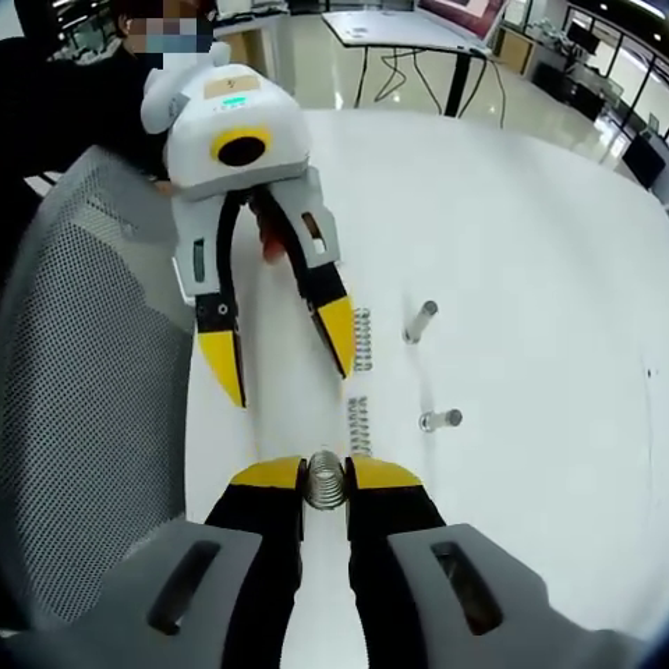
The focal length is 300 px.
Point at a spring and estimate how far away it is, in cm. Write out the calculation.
Pixel: (361, 314)
Opposite edges: (363, 308), (363, 371)
Span in the image = 371 - 308 = 63 px
True span: about 5.7 cm
Distance = focal length * true span / span in the image = 300 * 5.7 / 63 = 27.1 cm
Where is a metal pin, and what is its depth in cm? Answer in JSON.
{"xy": [413, 331], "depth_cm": 23.5}
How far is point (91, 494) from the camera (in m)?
0.156
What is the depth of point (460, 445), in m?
0.214
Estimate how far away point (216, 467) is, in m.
0.222
